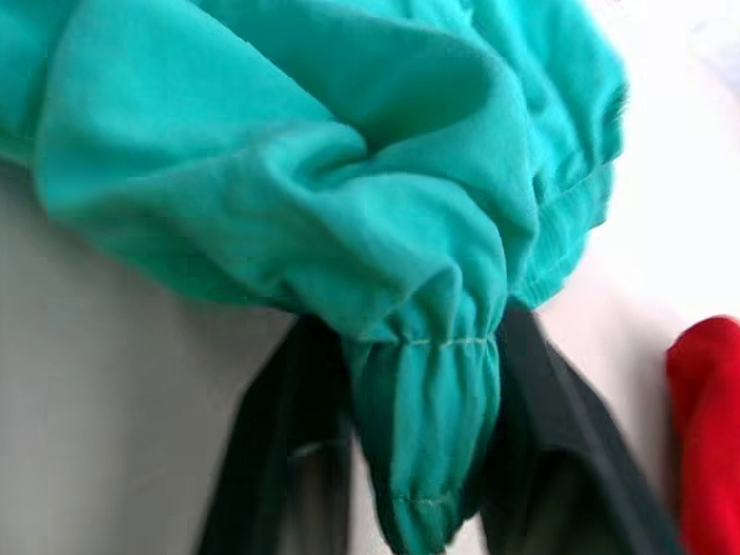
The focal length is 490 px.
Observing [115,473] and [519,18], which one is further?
[519,18]

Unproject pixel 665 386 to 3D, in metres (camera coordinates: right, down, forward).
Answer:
(0.105, 0.038, 0.173)

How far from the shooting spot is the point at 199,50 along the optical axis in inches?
3.00

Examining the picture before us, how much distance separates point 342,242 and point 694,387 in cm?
15.9

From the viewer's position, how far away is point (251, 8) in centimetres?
8.6

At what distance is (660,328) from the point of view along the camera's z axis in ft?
0.63

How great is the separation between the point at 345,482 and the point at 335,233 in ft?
0.10

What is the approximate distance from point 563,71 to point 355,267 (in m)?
0.11

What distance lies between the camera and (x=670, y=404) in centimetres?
16.9

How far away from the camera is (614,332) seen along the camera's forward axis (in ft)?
0.57

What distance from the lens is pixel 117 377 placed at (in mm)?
84

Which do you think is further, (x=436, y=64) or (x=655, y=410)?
(x=655, y=410)

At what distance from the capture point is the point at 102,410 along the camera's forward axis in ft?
0.27

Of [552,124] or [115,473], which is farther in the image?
[552,124]

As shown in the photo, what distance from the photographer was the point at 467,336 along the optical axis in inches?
2.43

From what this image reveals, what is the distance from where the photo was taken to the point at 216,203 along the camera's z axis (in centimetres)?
6.6

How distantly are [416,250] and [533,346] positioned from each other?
0.02m

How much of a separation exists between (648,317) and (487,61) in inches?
6.21

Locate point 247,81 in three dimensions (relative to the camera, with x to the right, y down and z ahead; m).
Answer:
(-0.020, -0.031, 0.078)

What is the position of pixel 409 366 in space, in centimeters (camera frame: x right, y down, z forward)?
(0.5, 1.1, 6.1)

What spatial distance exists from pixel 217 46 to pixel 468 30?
0.07 meters
